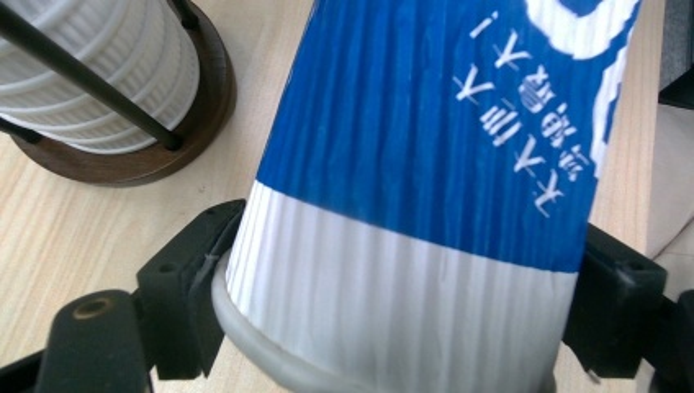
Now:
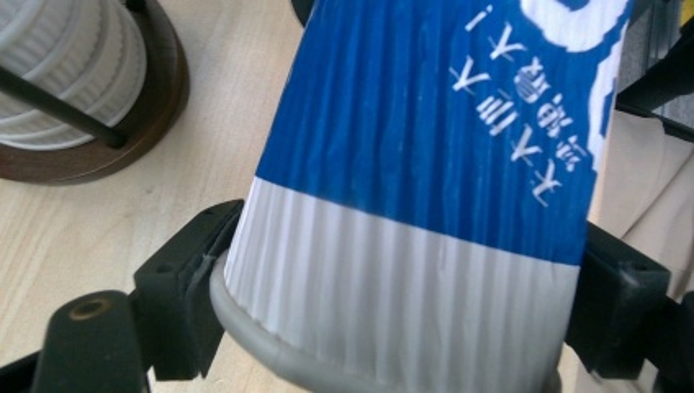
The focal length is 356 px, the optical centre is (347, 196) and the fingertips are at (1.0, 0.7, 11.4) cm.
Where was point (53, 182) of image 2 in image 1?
[119, 183]
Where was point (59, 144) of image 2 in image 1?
[126, 148]
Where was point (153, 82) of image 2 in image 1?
[205, 90]
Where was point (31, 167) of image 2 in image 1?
[102, 170]
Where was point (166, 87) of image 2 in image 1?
[216, 94]
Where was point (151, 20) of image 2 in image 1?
[203, 35]
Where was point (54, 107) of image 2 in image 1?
[127, 108]
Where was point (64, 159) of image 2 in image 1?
[130, 162]
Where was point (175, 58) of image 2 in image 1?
[224, 67]
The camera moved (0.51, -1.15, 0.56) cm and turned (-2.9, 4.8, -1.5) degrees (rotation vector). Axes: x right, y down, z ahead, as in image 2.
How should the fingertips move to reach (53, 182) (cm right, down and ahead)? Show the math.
Same point in image 1: (119, 183)
Lens distortion: small
With the camera's turn undone = (119, 183) rotated by (2.9, -4.8, 1.5) degrees = (74, 157)
Shift in y = 157 − 182 = -25 px
Pixels from centre = 157 − 196 = -39 px
Depth = (focal length × move down − pixels from centre × move ahead) / shift = (356 × (-1.15) − (-39) × 0.56) / (-25) = (-409.4 − (-21.84)) / (-25) = -387.56 / (-25) = 15.5 cm
Right of the camera ≈ -13.0 cm
Down from the camera ≈ -0.6 cm
From the fingertips = (right, down, depth) − fingertips = (-13.0, -0.6, 15.5) − (1.0, 0.7, 11.4) = (-14.0, -1.3, 4.1) cm
Between the fingers? no
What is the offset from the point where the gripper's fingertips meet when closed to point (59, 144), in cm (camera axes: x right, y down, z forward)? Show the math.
Same point in image 1: (126, 148)
Lens distortion: small
With the camera's turn undone = (126, 148) rotated by (2.9, -4.8, 1.5) degrees = (82, 120)
Shift in y = 120 − 144 = -24 px
Pixels from centre = 120 − 196 = -76 px
Depth = (focal length × move down − pixels from centre × move ahead) / shift = (356 × (-1.15) − (-76) × 0.56) / (-24) = (-409.4 − (-42.56)) / (-24) = -366.84 / (-24) = 15.3 cm
Right of the camera = (x − centre x) × depth / focal length = (59 − 347) × 15.3 / 356 = -12.4 cm
Down from the camera = (y − centre y) × depth / focal length = (144 − 196) × 15.3 / 356 = -2.2 cm
From the fingertips = (right, down, depth) − fingertips = (-12.4, -2.2, 15.3) − (1.0, 0.7, 11.4) = (-13.4, -2.9, 3.9) cm
Between the fingers? no
